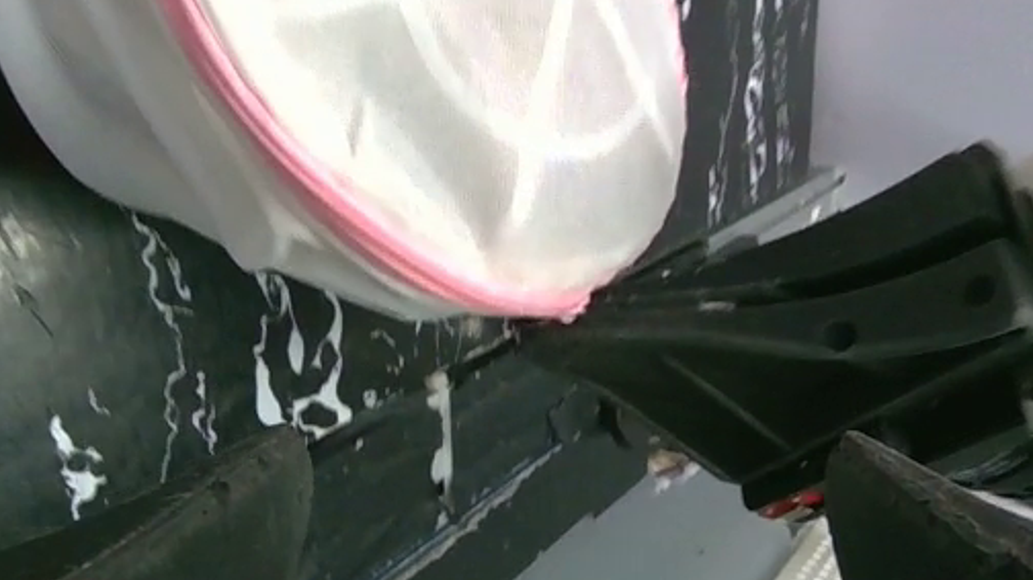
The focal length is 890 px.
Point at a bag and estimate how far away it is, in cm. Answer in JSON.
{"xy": [331, 33], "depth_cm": 15.6}
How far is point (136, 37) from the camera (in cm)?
15.1
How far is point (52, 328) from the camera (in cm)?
22.9
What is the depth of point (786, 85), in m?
0.632
